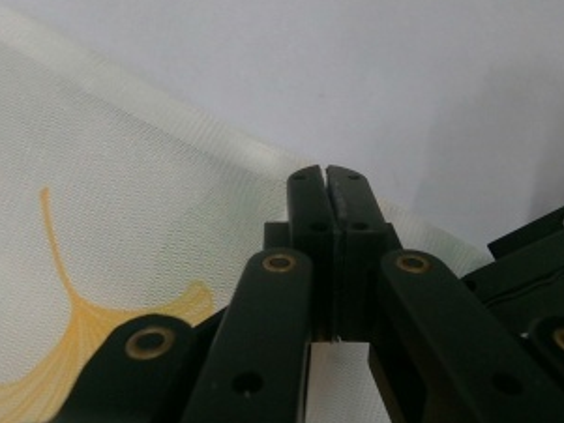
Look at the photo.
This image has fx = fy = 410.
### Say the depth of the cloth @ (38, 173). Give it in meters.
around 0.114 m

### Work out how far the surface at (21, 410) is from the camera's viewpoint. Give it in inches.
around 3.8 in

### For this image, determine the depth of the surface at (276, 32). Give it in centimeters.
around 14.1 cm

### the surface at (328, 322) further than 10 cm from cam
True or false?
false

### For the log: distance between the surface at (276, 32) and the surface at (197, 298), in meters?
around 0.093 m

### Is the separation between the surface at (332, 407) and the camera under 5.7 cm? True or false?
false

